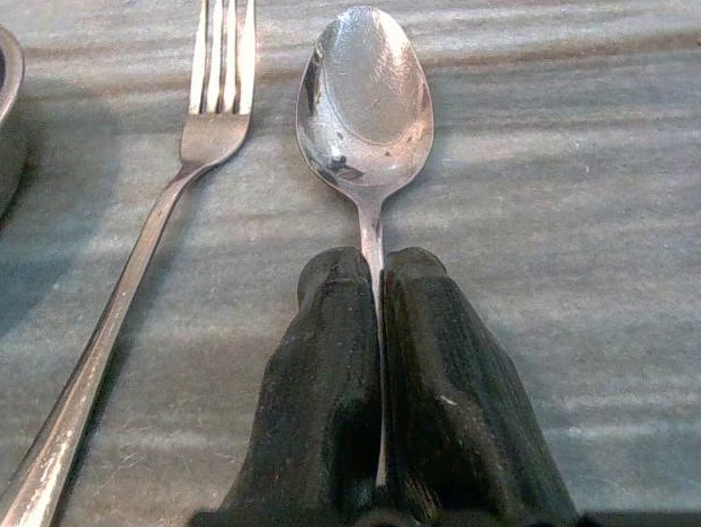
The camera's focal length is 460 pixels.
Give me the range from the camera to the point at (666,30). Report lengths in cm.
Roughly 15.6cm.
Give me the range from the camera to the point at (117,414). Report lengths in cm.
Roughly 9.6cm.
Give me the range from the camera to the point at (415,238). Report lengths in cm.
Roughly 11.4cm.
Give me the range from the camera to the point at (17,210). Report lengths in cm.
Roughly 13.7cm.
Give me the range from the camera to the point at (259,365). Report lengths in cm.
Roughly 9.8cm.
Give me the range from the camera to the point at (170,110). Report lengths in cm.
Roughly 16.0cm.
Give an estimate of the distance between the point at (170,110) and the point at (677,485). Report lengths in cm.
Roughly 17.0cm.
